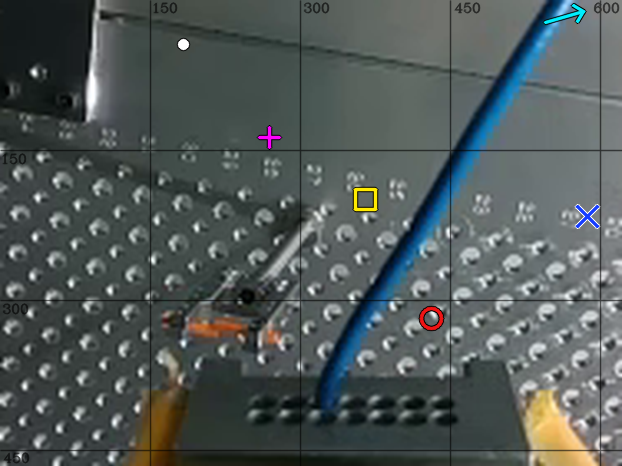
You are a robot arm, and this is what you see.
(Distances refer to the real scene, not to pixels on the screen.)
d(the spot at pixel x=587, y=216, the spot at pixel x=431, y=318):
86mm
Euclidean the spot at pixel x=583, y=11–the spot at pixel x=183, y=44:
179mm
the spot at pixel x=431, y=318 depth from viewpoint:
473mm
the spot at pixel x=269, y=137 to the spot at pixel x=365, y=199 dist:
53mm
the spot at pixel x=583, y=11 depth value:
431mm
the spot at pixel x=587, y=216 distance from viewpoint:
451mm
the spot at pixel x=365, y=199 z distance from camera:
466mm
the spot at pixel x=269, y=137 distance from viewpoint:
466mm
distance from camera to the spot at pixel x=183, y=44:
463mm
